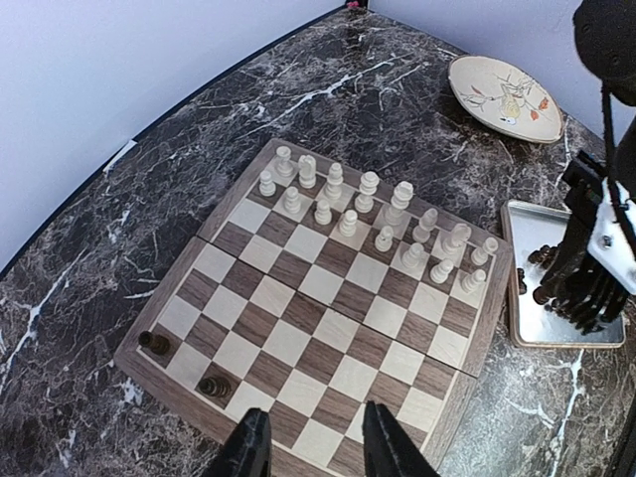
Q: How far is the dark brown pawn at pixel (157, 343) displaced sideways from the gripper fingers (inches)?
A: Something like 5.0 inches left.
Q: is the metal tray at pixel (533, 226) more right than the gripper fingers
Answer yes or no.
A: Yes
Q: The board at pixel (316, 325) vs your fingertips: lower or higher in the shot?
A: The board at pixel (316, 325) is higher in the shot.
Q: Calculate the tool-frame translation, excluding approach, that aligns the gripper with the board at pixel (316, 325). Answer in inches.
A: To line the gripper up with the board at pixel (316, 325) in its own frame, it should move 0.1 inches right and 3.5 inches down.
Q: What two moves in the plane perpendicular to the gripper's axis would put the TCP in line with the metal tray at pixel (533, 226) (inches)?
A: The gripper should go 10.3 inches right and 1.5 inches down.
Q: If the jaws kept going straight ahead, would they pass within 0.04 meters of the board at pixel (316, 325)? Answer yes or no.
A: No
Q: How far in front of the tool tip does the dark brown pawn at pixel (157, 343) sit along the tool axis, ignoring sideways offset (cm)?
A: The dark brown pawn at pixel (157, 343): 13.3 centimeters.
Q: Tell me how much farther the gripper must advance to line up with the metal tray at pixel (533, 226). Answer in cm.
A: 26.3 centimeters from the fingertips.
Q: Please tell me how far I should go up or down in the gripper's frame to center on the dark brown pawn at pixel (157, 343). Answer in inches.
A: Move the gripper 3.7 inches down.
